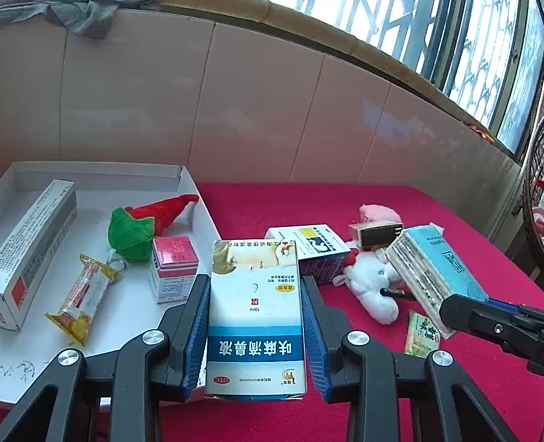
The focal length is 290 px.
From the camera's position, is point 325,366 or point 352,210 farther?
point 352,210

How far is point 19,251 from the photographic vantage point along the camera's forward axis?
162 millimetres

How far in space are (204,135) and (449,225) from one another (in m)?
0.57

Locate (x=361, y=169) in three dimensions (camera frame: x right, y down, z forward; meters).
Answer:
(0.203, -0.115, 0.628)

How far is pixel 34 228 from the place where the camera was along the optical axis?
18.7 centimetres

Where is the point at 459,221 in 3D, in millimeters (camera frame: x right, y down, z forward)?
(492, 2, 641)

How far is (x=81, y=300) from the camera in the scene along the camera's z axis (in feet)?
0.58

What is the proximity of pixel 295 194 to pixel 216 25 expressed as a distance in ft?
1.01

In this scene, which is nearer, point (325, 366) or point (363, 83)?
point (325, 366)

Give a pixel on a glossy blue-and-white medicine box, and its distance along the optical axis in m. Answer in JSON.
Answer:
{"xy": [254, 313], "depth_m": 0.105}

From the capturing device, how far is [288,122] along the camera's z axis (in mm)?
468

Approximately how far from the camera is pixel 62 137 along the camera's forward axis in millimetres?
301

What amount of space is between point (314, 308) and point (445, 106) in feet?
3.08

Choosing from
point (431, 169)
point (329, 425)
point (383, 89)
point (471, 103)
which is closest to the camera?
point (329, 425)

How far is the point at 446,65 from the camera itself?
0.71 meters

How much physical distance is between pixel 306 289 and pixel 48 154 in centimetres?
38.8

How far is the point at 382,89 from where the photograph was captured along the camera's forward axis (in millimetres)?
528

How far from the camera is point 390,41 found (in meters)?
0.74
